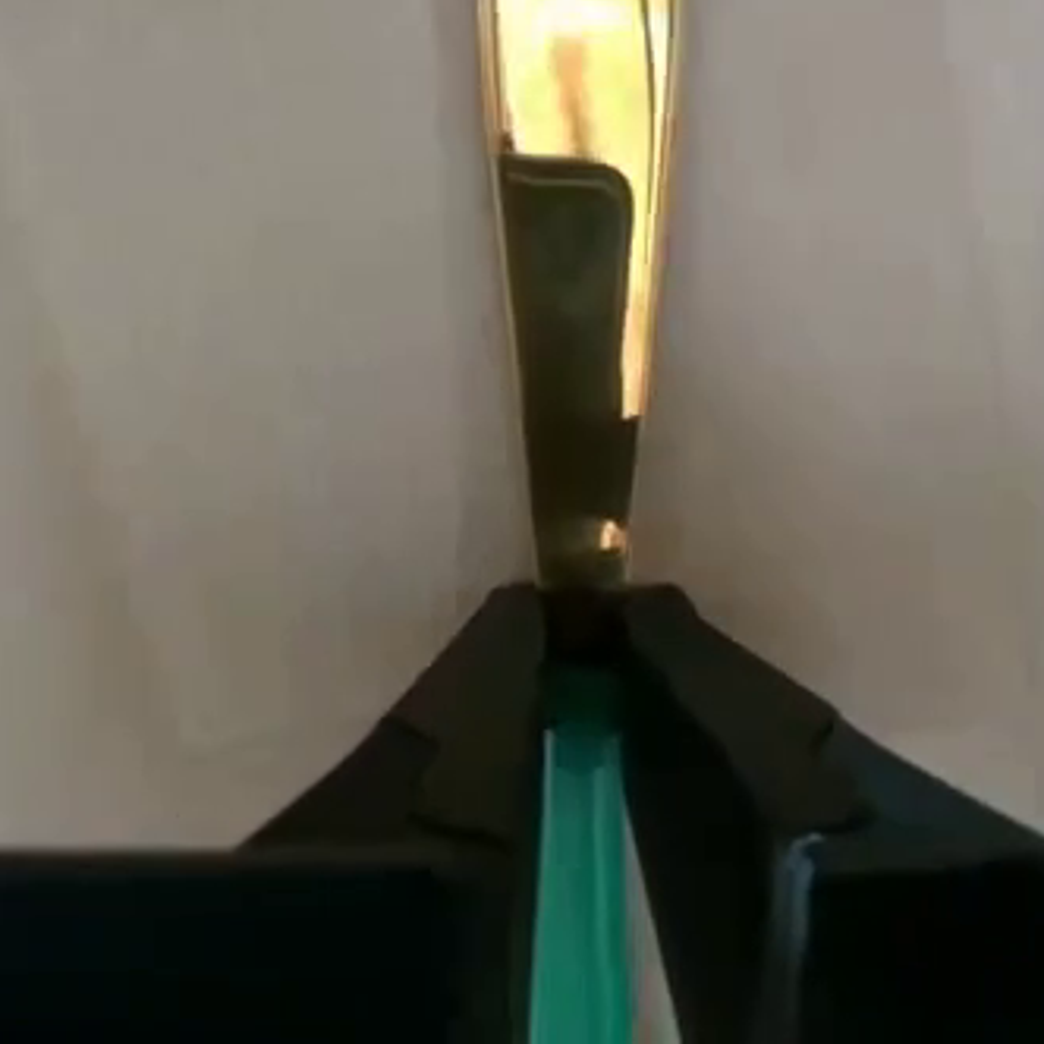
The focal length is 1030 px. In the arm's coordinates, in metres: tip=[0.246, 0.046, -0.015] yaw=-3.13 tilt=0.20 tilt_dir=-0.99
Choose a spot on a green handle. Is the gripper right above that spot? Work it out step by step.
Green handle: pixel (577, 778)
Where the gripper would land: (573, 648)
Gap right in the image: about 0.001 m
Gap up in the image: about -0.008 m
Image right, in the arm's axes = (cos(yaw), sin(yaw)) = (cos(-3.13), sin(-3.13)) = (-1.000, -0.012)
Image up, in the arm's axes = (-sin(yaw), cos(yaw)) = (0.012, -1.000)
Move = gap right * image right + gap up * image up = 0.001 * (-1.000, -0.012) + (-0.008) * (0.012, -1.000) = (-0.001, 0.008) m
Target = tip + move = (0.246, 0.046) + (-0.001, 0.008) = (0.245, 0.054) m
Length of the move = sqrt((-0.001)^2 + 0.008^2) = 0.008 m
Lined up (within 0.02 m)? 0.008 < 0.02, so yes
